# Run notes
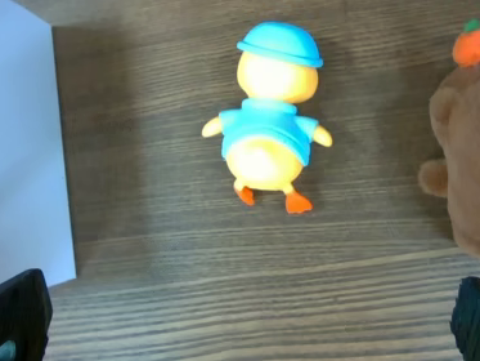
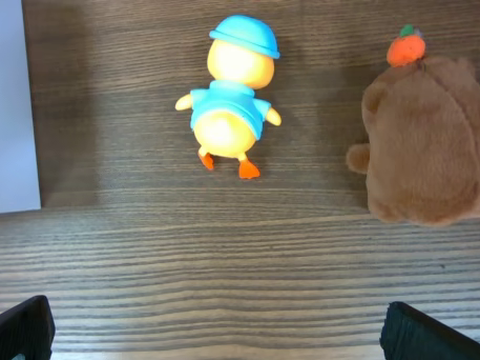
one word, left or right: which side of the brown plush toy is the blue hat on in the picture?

left

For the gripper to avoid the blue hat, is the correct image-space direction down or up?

down

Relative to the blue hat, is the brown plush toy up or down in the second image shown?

down

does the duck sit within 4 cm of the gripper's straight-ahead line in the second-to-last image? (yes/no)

yes

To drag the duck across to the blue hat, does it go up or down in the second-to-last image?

up

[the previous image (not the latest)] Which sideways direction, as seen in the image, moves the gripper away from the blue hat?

left

